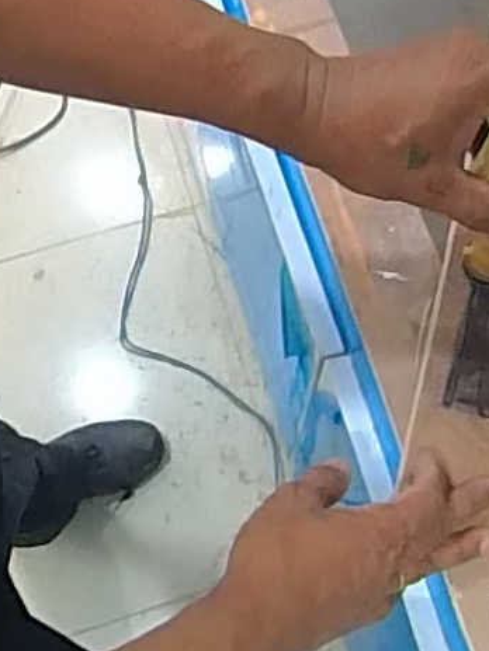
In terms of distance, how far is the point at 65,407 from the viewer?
4.517 feet

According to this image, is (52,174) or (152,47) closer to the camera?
(152,47)

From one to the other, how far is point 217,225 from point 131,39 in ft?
3.541

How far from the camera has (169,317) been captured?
4.600 ft

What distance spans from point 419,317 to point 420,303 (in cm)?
1.0

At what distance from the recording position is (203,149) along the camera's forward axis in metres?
1.445

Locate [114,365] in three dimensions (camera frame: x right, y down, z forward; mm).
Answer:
(-211, 65, 1396)

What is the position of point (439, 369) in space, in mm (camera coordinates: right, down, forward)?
(122, 28, 530)

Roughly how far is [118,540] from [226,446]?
0.707ft

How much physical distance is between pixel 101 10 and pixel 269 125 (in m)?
0.089

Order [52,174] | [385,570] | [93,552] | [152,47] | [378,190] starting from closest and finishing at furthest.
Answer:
[152,47], [378,190], [385,570], [93,552], [52,174]

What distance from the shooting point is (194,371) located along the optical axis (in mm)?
1380

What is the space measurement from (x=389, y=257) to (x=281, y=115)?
205mm

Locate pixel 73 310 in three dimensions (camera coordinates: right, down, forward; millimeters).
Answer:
(-283, -25, 1423)

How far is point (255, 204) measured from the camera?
1413 millimetres

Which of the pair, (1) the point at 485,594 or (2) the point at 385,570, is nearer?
(2) the point at 385,570

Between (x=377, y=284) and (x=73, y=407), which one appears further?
(x=73, y=407)

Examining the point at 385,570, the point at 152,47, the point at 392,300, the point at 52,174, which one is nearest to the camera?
the point at 152,47

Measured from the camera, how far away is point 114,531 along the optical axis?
1.309m

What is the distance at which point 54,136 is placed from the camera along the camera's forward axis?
1487 millimetres

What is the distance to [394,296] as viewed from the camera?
0.562 metres

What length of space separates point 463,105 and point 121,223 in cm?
113.2

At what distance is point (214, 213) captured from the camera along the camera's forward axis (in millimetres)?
1441
